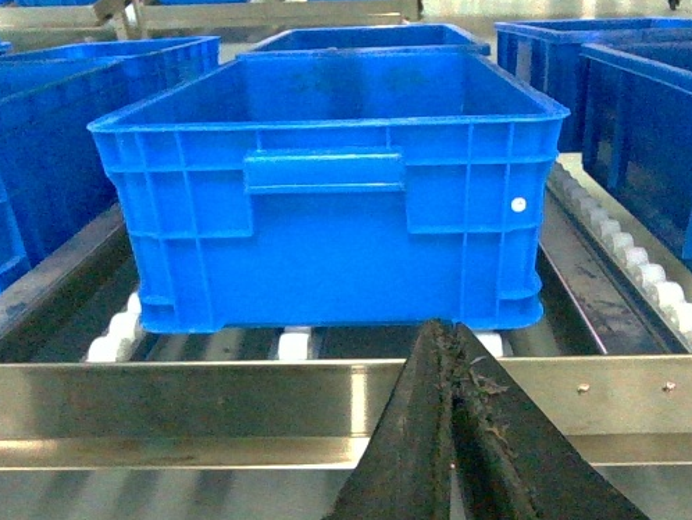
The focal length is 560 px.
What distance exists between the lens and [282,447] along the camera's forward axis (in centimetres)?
39.6

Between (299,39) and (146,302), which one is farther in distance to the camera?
(299,39)

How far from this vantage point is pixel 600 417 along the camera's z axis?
376 mm

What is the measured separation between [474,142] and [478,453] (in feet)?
0.990

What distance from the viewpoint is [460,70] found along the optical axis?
0.718 metres

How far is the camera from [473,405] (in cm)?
7.6

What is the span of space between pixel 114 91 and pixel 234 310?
440mm

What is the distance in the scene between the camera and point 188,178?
14.56 inches

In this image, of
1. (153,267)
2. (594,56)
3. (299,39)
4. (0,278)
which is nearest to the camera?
(153,267)

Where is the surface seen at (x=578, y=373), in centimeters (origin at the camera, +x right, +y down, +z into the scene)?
(15.2, 7.4, 35.7)

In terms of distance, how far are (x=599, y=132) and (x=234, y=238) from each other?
1.814 feet

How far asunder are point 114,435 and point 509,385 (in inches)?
15.22

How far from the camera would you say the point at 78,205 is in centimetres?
60.3

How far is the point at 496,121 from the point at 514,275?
0.385ft

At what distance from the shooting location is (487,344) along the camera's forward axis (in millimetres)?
413

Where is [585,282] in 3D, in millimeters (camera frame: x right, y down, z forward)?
(194, 19, 440)

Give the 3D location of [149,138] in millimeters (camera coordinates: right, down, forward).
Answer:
(-127, -79, 363)

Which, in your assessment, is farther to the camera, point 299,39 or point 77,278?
point 299,39

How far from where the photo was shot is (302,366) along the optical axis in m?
0.367

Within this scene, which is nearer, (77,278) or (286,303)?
(286,303)

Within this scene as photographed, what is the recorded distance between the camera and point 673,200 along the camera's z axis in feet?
1.762

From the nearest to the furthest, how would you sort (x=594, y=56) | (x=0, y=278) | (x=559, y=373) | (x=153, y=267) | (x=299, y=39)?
(x=559, y=373)
(x=153, y=267)
(x=0, y=278)
(x=594, y=56)
(x=299, y=39)

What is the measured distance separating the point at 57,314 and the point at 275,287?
205 millimetres
